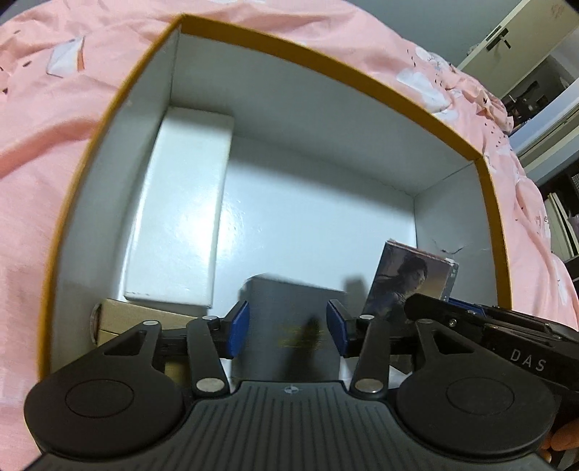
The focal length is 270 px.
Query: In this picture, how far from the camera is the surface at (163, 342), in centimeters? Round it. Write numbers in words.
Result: Nine centimetres.
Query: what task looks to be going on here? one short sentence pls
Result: A gripper is moving small items into or out of an open container.
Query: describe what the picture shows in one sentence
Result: A black gripper reaches over an open white container with a gold-brown rim, holding a few small boxes and sitting on pink patterned fabric.
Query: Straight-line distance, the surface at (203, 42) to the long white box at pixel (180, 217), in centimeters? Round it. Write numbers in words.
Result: Thirteen centimetres.
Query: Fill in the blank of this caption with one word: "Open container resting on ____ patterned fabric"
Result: pink
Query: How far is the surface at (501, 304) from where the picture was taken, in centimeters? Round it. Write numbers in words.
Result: Nineteen centimetres.
